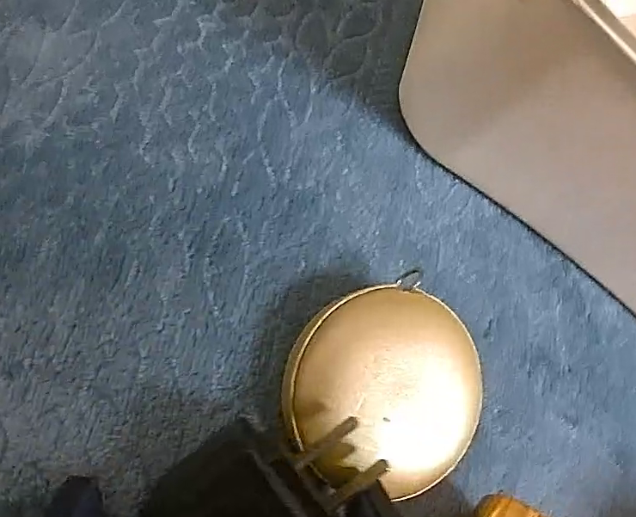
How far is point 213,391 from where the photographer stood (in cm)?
12.4

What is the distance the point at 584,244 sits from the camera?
6.87 inches

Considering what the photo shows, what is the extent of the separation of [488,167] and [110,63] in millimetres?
119

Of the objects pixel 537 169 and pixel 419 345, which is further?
pixel 537 169

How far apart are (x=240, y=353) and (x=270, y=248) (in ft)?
0.10

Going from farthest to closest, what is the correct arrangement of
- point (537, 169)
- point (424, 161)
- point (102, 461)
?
point (424, 161) > point (537, 169) > point (102, 461)

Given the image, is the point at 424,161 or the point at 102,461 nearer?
the point at 102,461

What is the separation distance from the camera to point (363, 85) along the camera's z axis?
6.76 inches

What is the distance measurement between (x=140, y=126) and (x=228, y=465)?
93 mm

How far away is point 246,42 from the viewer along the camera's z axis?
16.0cm

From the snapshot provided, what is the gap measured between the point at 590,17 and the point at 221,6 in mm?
115

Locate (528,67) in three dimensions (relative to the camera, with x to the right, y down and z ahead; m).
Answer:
(0.053, -0.049, 0.119)

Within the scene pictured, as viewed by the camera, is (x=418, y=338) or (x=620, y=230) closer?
(x=418, y=338)

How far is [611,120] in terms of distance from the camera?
118mm

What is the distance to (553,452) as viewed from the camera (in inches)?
6.41

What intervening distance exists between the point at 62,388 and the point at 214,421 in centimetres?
3.8

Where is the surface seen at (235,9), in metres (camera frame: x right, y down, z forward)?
(-0.024, -0.085, 0.163)

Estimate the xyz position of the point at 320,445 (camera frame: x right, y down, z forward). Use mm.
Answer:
(1, 42, 116)

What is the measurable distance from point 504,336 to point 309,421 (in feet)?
0.26

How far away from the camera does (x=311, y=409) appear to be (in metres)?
0.12

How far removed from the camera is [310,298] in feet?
0.46

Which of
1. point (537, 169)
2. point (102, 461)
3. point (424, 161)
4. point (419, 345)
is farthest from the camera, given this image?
point (424, 161)

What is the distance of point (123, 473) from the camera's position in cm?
11.0
